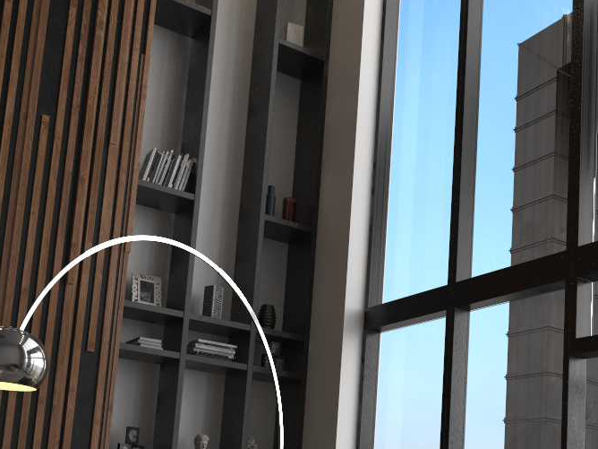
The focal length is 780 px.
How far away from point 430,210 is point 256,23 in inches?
87.5

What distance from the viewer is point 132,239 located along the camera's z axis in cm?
349

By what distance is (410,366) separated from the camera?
503 centimetres

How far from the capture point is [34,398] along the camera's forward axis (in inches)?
172

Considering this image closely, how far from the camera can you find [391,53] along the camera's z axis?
6.12 meters

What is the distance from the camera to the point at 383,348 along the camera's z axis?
5.32 m

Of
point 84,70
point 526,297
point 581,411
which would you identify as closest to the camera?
point 581,411

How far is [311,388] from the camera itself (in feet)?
17.9

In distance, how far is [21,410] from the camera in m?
4.30

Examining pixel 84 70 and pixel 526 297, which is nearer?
pixel 526 297

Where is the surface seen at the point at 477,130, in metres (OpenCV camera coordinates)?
(1.09, -0.55, 5.11)

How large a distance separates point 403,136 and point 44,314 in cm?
276

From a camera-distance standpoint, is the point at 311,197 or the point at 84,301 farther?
the point at 311,197

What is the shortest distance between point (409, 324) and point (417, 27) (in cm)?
215

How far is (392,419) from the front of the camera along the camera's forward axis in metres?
5.04

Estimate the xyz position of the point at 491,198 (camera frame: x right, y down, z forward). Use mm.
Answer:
(1131, -137, 4824)

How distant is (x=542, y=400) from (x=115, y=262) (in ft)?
8.56

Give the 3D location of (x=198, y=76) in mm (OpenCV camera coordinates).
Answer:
(-722, -1022, 5892)

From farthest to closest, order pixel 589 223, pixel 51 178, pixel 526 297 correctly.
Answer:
pixel 51 178 > pixel 526 297 > pixel 589 223

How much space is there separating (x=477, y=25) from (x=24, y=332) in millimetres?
3670

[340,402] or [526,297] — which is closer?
[526,297]

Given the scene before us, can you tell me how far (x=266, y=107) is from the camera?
6.01 meters

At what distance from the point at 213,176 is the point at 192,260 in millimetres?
889
